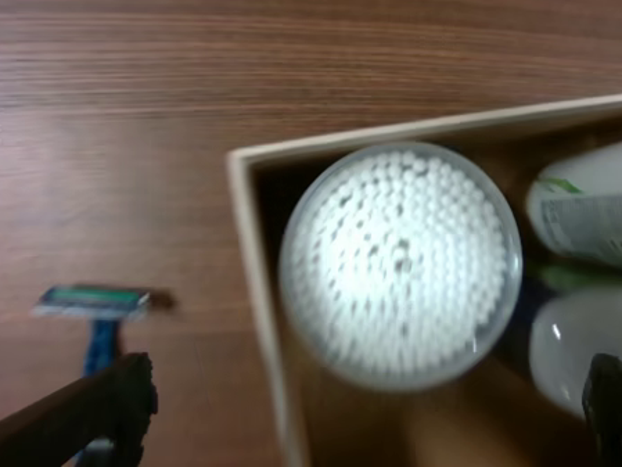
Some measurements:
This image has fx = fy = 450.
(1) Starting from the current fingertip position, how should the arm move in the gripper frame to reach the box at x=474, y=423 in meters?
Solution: right: 0.06 meters / down: 0.13 meters / forward: 0.10 meters
